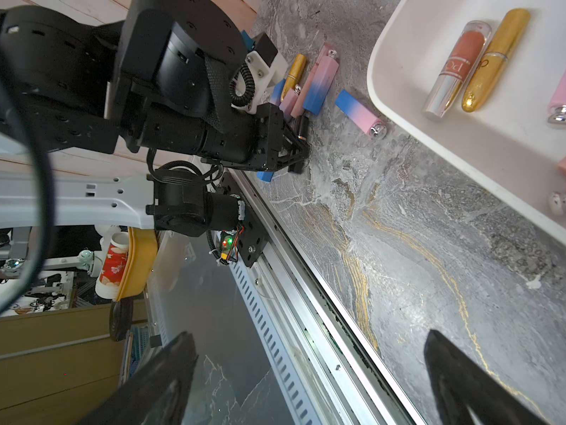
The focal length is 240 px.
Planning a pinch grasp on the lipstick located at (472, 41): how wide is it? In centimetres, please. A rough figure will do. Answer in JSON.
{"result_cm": 2}
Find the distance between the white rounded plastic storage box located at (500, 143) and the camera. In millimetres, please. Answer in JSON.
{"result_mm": 197}
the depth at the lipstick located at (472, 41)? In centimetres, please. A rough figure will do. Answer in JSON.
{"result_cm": 20}
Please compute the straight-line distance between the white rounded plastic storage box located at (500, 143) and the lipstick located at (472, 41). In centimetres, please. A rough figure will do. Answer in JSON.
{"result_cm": 9}
